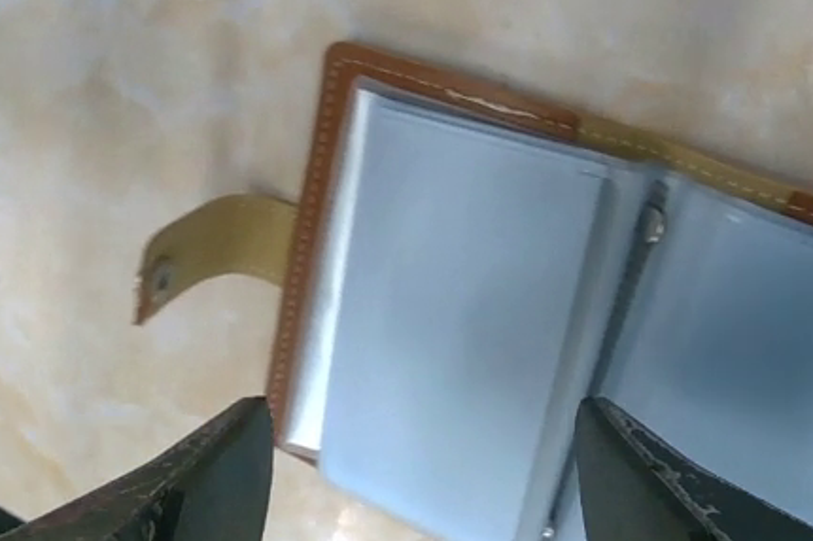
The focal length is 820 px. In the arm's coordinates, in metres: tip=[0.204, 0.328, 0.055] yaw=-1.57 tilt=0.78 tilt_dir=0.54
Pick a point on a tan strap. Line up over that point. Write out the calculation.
Tan strap: pixel (229, 237)
Going straight down, the gripper lands at: (483, 372)
Gap right in the image: about -0.064 m
Gap up in the image: about 0.024 m
Image right, in the arm's axes = (cos(yaw), sin(yaw)) = (cos(-1.57), sin(-1.57)) = (0.001, -1.000)
Image up, in the arm's axes = (-sin(yaw), cos(yaw)) = (1.000, 0.001)
Move = gap right * image right + gap up * image up = -0.064 * (0.001, -1.000) + 0.024 * (1.000, 0.001) = (0.024, 0.064) m
New position = tip + move = (0.204, 0.328) + (0.024, 0.064) = (0.228, 0.392) m
Distance to move = sqrt(0.024^2 + 0.064^2) = 0.068 m
Lined up already (within 0.02 m)? 0.068 >= 0.02, so no
